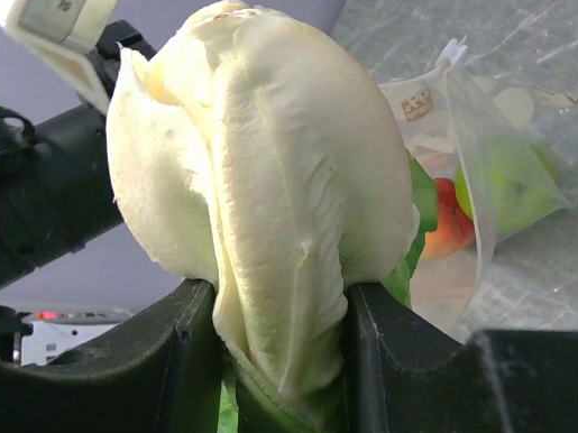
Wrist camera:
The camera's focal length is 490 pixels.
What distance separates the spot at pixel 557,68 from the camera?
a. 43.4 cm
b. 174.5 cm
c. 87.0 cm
a.
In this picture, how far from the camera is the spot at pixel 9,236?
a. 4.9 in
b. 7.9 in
b.
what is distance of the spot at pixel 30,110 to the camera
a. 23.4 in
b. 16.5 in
a.
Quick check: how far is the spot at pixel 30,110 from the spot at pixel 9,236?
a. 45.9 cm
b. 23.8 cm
a.
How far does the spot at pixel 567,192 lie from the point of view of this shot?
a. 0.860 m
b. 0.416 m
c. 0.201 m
b.
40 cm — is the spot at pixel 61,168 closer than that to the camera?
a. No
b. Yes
b.
